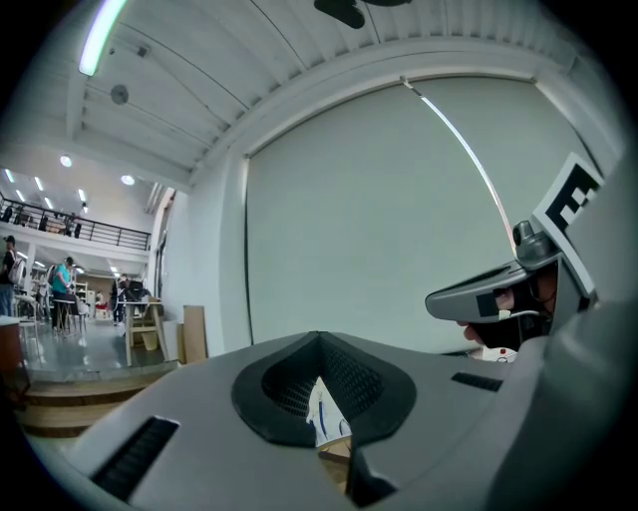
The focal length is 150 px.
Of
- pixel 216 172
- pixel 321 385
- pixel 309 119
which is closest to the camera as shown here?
pixel 321 385

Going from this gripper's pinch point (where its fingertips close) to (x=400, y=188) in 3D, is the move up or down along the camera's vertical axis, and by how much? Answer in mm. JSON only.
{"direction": "up", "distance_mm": 430}

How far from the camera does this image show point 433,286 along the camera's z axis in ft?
1.942

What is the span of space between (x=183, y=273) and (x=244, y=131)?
1.827 metres

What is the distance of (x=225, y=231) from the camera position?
117.8cm

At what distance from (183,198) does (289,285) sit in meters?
2.744

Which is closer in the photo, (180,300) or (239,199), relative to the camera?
(239,199)

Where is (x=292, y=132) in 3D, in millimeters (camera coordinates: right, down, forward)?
(-218, -1217, 1220)

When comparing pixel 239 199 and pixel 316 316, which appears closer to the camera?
pixel 316 316

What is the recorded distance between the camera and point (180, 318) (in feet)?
5.016

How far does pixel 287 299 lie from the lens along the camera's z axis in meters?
0.996

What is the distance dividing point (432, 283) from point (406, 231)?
0.943ft

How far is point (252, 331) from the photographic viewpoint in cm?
113.8

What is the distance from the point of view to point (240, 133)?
4.208 feet

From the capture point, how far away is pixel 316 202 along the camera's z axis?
98.0cm

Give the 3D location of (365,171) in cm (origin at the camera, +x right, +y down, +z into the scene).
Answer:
(31.2, -52.9, 83.4)

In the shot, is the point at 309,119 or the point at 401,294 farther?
the point at 309,119

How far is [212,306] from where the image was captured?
1066 mm

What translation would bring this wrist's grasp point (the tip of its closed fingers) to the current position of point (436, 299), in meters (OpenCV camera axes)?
(0.137, -0.001, 0.038)

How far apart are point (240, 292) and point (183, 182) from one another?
2056mm

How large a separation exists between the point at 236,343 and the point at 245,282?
515mm

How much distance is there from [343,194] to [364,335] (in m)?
0.830

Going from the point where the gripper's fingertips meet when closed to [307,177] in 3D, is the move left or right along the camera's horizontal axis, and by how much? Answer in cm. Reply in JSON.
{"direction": "left", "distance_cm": 6.3}

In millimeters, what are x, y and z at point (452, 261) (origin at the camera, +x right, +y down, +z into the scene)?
(640, 25, 561)

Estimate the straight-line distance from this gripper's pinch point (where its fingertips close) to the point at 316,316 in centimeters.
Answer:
82.6

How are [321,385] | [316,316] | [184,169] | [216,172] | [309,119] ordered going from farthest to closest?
[184,169] → [216,172] → [309,119] → [316,316] → [321,385]

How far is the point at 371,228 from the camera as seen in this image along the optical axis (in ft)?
2.570
